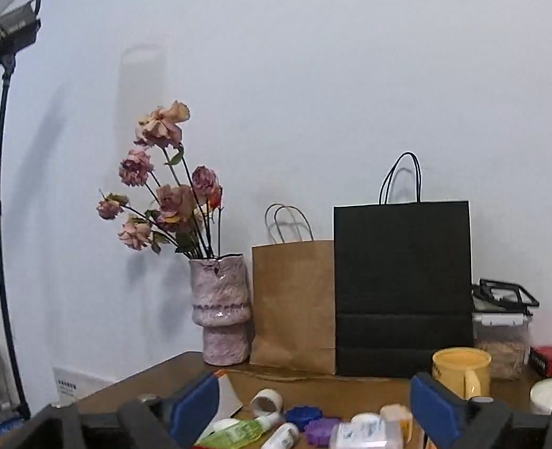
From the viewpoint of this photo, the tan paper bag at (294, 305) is 31.5 inches away.
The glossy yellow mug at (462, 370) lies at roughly 19.2 inches from the camera.
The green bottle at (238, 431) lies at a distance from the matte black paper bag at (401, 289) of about 14.8 inches.
